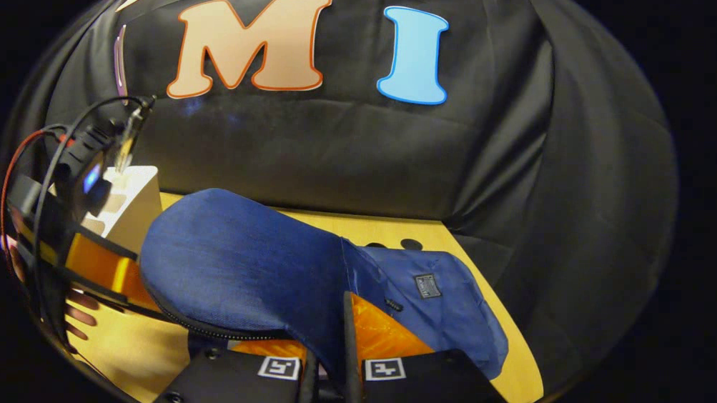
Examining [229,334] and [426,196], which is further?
[426,196]

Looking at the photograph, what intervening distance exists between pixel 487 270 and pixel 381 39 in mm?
902

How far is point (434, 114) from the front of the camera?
0.488 metres

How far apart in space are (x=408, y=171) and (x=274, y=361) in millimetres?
532

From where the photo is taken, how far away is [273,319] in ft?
0.278

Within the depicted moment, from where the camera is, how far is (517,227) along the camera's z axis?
0.664 metres

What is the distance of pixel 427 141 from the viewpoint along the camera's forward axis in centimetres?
51.5

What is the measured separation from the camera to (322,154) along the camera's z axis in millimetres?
505

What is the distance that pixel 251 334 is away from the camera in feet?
0.252

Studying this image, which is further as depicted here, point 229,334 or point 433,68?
point 433,68

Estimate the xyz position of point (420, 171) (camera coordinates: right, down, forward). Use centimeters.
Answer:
(15.6, -8.5, 55.1)

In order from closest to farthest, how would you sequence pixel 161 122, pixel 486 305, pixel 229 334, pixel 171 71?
pixel 229 334 → pixel 486 305 → pixel 171 71 → pixel 161 122

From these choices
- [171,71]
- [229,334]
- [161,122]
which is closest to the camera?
[229,334]

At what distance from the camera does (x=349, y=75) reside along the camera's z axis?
1.397 feet

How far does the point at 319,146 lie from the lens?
1.625ft

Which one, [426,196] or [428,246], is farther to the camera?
[426,196]

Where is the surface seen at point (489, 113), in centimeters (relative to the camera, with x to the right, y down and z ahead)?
(35.6, -26.1, 49.8)

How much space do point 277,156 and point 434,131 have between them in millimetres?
379

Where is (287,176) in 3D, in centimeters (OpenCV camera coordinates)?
(-16.8, -6.7, 52.3)

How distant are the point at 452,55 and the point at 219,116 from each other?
0.587 m

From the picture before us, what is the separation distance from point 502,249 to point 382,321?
0.797m

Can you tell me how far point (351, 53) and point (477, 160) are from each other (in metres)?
0.440

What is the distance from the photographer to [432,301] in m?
0.261
